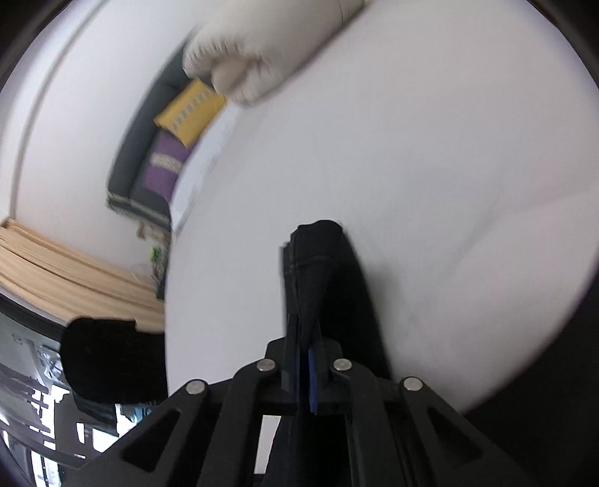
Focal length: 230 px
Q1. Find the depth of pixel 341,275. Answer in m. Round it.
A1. around 0.18 m

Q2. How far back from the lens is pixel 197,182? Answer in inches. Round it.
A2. around 42 in

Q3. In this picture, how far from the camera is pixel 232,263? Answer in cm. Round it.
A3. around 38 cm

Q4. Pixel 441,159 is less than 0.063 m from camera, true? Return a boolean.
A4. false

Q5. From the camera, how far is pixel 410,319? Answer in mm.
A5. around 130 mm

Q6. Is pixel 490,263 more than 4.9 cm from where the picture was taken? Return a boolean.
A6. true

